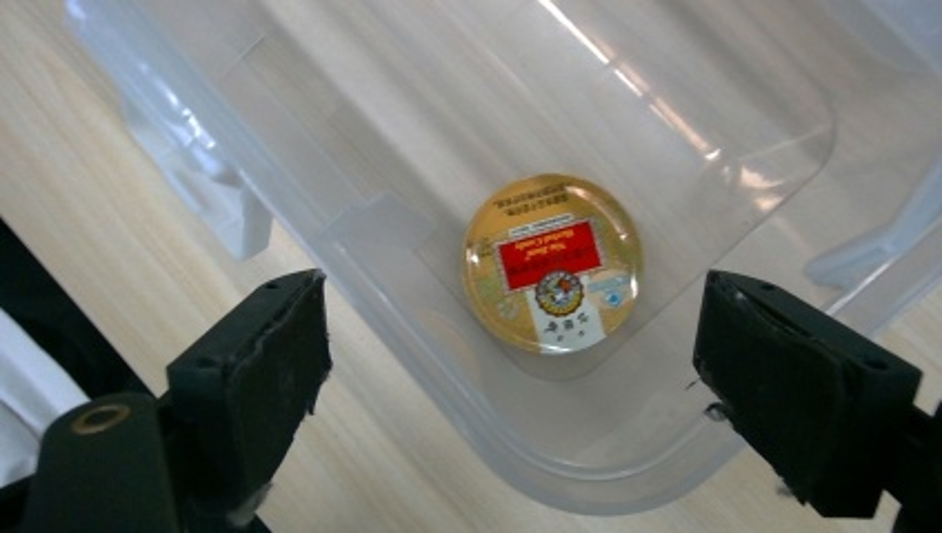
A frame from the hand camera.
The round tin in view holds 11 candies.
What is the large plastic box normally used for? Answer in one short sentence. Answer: It is normally used for storing things.
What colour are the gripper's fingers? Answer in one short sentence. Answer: The gripper's fingers are black.
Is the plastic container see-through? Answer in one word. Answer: Yes
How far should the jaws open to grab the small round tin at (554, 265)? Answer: 6.6 cm
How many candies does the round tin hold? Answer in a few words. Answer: 11 candies
